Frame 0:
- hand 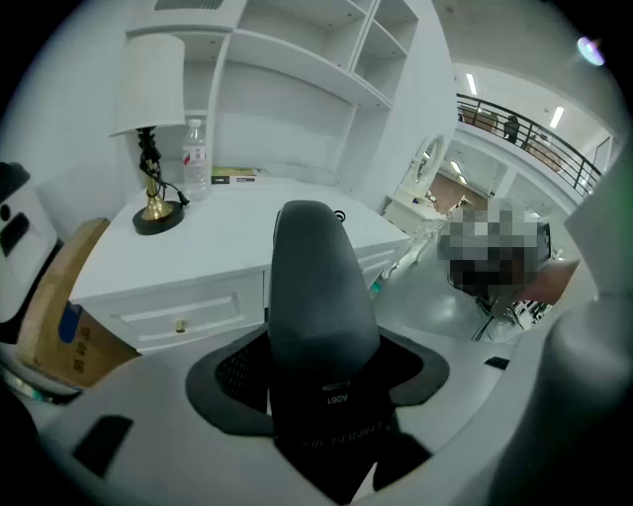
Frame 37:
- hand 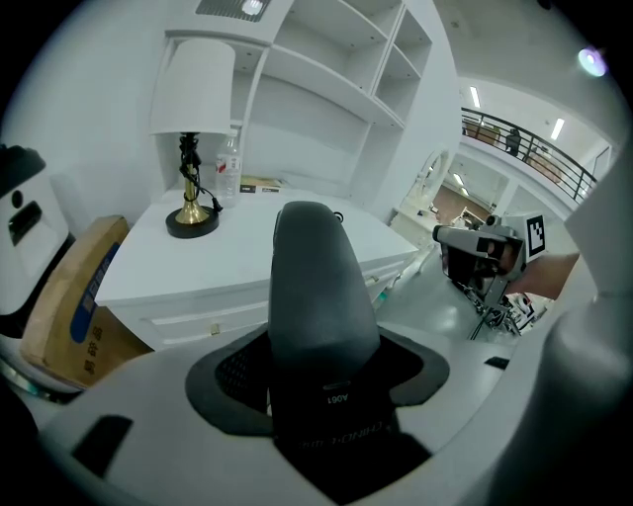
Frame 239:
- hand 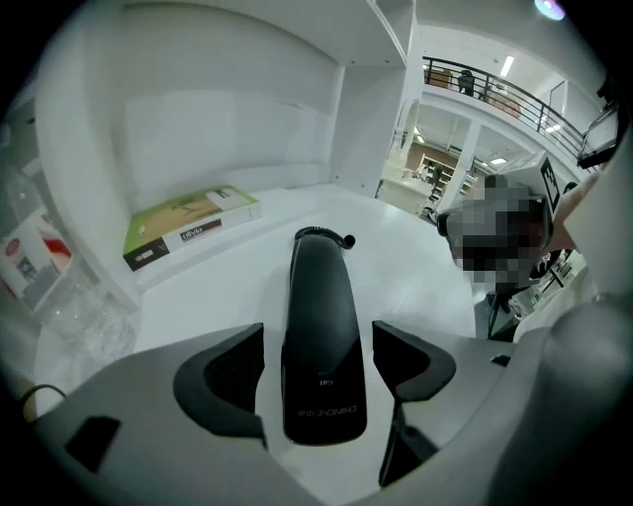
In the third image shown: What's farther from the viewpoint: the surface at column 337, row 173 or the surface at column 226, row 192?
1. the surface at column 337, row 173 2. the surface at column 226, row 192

1

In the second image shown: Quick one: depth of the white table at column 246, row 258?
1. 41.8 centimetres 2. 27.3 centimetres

2

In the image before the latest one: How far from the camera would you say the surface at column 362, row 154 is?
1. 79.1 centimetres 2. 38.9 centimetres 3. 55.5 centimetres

1

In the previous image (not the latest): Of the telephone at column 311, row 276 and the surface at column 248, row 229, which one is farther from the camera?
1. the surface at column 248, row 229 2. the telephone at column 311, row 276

1

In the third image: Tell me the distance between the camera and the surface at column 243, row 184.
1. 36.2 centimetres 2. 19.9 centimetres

1

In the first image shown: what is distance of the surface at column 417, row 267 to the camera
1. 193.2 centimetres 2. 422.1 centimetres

1

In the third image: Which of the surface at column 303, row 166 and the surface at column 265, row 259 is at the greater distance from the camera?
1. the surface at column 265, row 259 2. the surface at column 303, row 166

2

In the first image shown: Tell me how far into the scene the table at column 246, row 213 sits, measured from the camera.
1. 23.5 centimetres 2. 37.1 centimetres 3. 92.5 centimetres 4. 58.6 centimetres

2

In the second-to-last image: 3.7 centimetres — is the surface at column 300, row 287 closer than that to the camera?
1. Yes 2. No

2

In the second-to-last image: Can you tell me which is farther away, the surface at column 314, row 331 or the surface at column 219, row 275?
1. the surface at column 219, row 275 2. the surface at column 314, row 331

1

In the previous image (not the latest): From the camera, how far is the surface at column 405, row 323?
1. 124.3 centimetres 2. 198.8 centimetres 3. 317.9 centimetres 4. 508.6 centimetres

1

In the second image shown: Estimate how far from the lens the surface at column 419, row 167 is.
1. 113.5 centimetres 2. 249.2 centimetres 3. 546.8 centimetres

1

